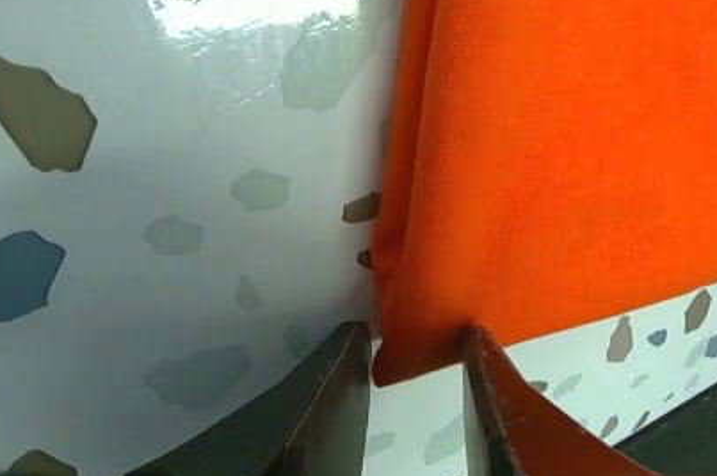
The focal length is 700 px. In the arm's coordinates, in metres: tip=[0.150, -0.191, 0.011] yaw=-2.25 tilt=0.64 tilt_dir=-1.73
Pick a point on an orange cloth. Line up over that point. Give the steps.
Orange cloth: at (694, 2)
Spot straight below the gripper: (412, 334)
Offset right in the image ≈ 0.071 m
Offset up in the image ≈ 0.062 m
Image right, in the arm's axes = (cos(yaw), sin(yaw)) = (cos(-2.25), sin(-2.25)) = (-0.628, -0.778)
Image up, in the arm's axes = (-sin(yaw), cos(yaw)) = (0.778, -0.628)
Move = offset right × image right + offset up × image up = 0.071 × (-0.628, -0.778) + 0.062 × (0.778, -0.628) = (0.004, -0.094) m
New position = tip + move = (0.150, -0.191) + (0.004, -0.094) = (0.154, -0.285) m
Length of the move = √(0.004² + (-0.094)²) = 0.094 m
Already lined up (within 0.02 m)? 0.094 ≥ 0.02, so no
